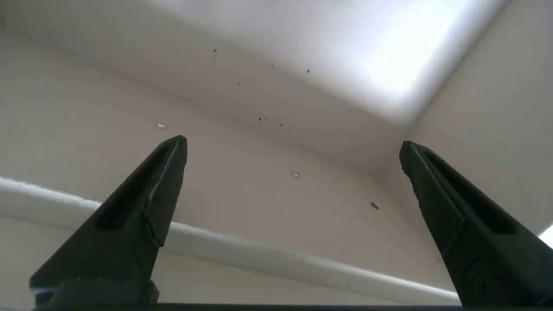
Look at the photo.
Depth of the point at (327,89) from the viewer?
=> roughly 22.7 cm
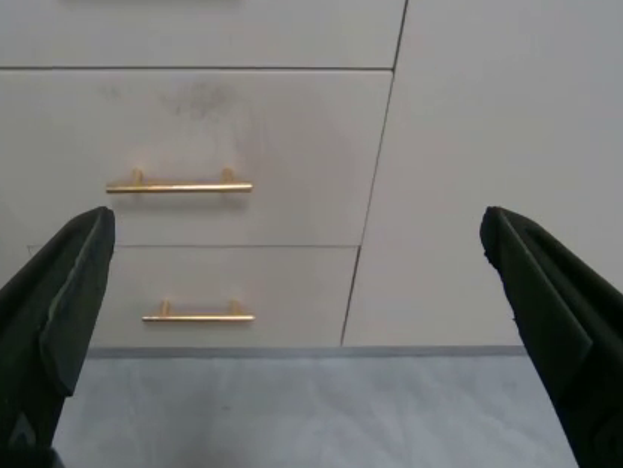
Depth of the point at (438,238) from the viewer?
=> roughly 61.4 cm
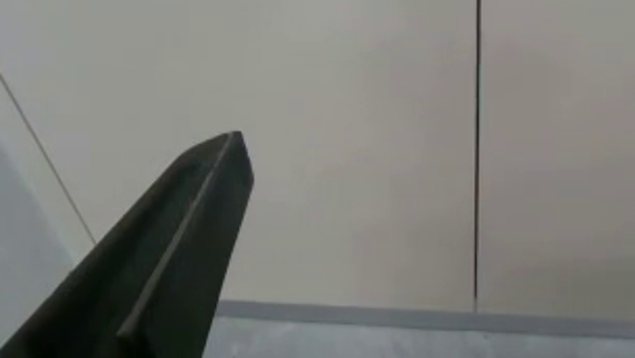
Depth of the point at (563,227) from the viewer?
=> roughly 56.2 cm
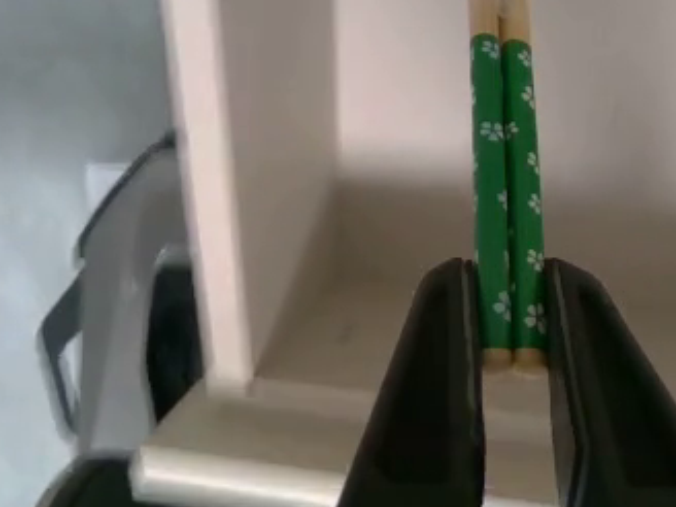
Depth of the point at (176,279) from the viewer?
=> roughly 65.5 cm
